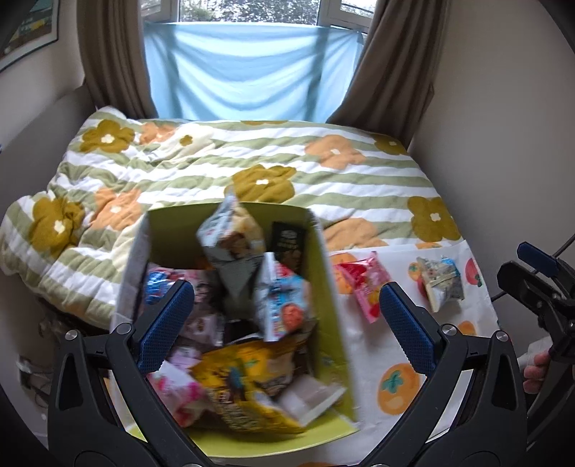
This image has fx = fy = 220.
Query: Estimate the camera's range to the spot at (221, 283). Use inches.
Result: 10.5 inches.
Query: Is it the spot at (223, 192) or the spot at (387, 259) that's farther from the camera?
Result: The spot at (223, 192).
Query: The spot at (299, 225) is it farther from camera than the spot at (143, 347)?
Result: Yes.
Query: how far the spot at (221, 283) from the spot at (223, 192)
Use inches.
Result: 21.1 inches.
